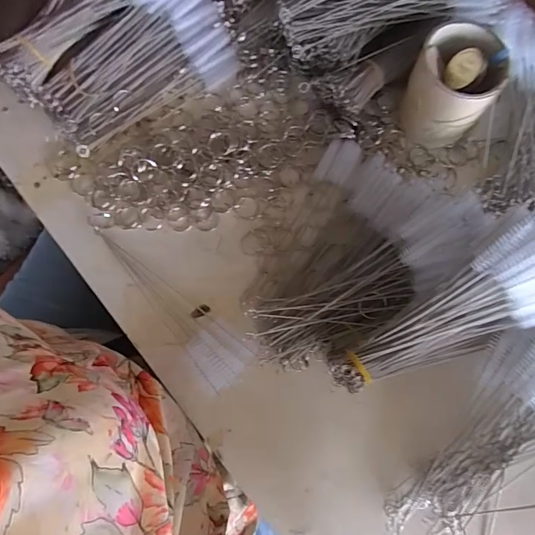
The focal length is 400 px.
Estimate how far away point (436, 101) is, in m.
0.364
